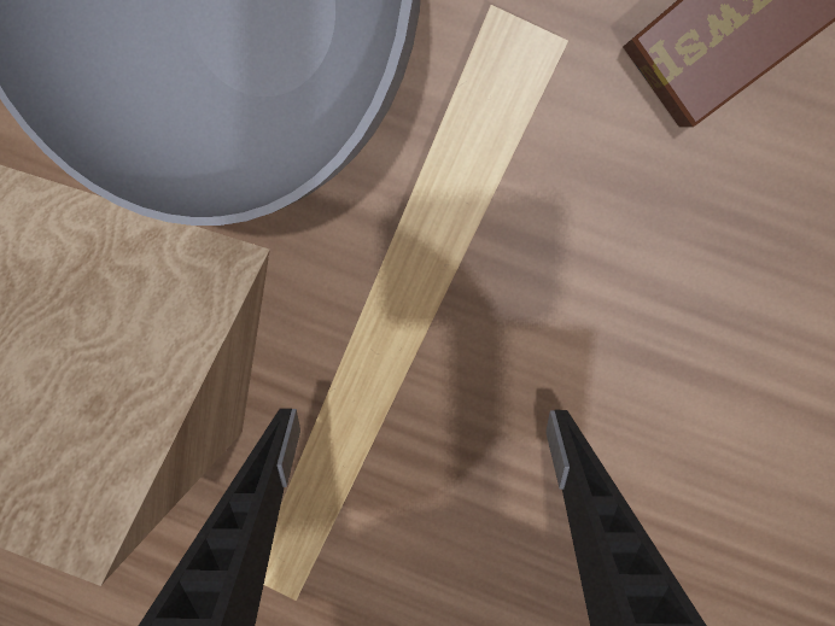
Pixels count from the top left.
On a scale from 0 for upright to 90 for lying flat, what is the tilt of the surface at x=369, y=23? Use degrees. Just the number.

50

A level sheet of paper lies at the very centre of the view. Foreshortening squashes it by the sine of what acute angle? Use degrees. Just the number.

68

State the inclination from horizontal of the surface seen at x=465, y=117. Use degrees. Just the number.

0

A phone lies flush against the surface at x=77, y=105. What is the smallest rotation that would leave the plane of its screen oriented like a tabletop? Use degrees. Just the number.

72

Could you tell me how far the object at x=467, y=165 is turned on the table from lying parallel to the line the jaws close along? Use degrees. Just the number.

66

